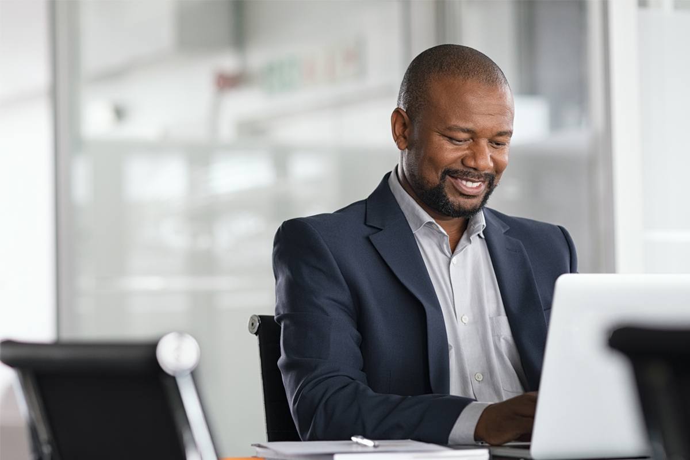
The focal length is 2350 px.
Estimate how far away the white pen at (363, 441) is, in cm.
299.7
